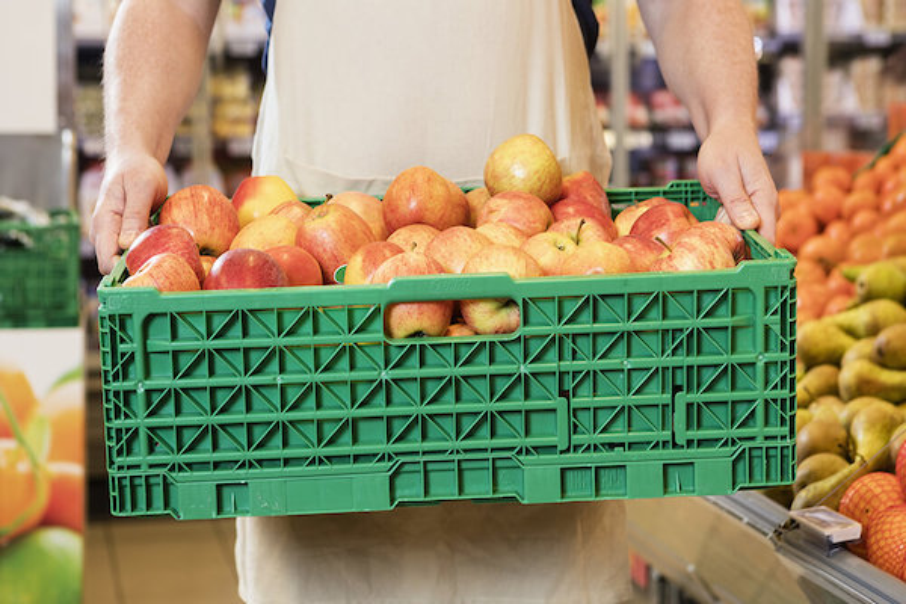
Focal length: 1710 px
What's your best estimate of how long the pile of apples in crate @ 426,239 is?
[A] 0.57m [B] 1.24m
[A] 0.57m

How distant is the red apple @ 497,305 from the green plastic crate @ 455,394?
[A] 0.18m [B] 0.36m [C] 0.73m [D] 0.09m
[D] 0.09m

Quick check: width of the red apple @ 497,305?
[A] 0.08m [B] 0.28m [C] 0.14m
[A] 0.08m

What's the physical length of the green plastic crate @ 455,394?
[A] 0.56m [B] 1.24m [C] 0.38m [D] 0.83m
[A] 0.56m

How far off is the green plastic crate @ 455,394 from whoever took this picture?
[A] 0.76m [B] 1.39m
[B] 1.39m

